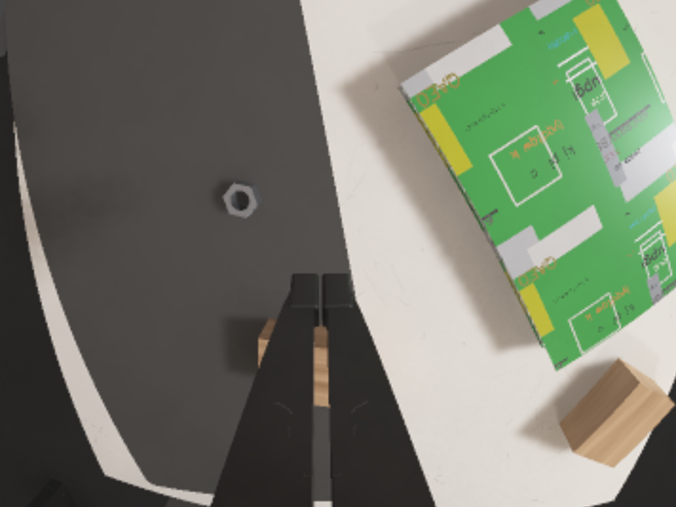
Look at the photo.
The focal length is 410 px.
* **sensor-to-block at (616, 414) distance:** 23.5 centimeters
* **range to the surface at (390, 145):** 22.6 centimeters
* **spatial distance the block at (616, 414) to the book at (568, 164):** 19.2 centimeters
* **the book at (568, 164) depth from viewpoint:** 19.0 centimeters
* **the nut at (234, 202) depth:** 24.2 centimeters
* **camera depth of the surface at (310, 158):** 23.3 centimeters
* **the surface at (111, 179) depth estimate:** 25.2 centimeters
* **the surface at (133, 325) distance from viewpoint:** 28.9 centimeters
